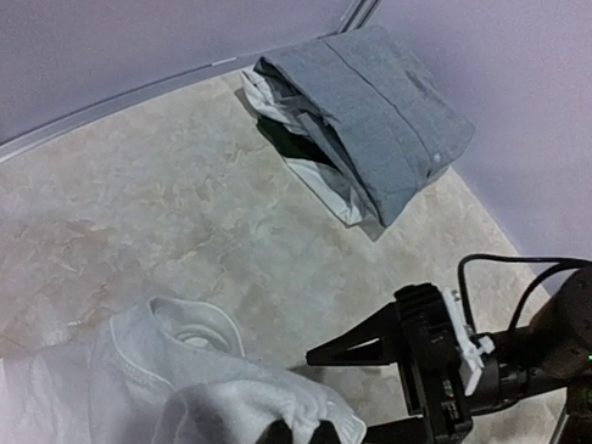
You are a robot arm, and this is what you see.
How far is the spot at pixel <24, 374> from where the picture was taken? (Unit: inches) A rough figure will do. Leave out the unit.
11
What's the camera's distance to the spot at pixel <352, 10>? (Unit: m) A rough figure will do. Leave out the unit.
0.66
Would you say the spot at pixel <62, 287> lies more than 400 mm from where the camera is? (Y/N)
N
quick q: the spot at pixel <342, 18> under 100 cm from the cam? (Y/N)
Y
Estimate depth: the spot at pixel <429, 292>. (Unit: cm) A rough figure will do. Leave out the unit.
21
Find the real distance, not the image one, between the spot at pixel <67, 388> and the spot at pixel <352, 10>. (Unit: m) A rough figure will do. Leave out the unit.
0.70
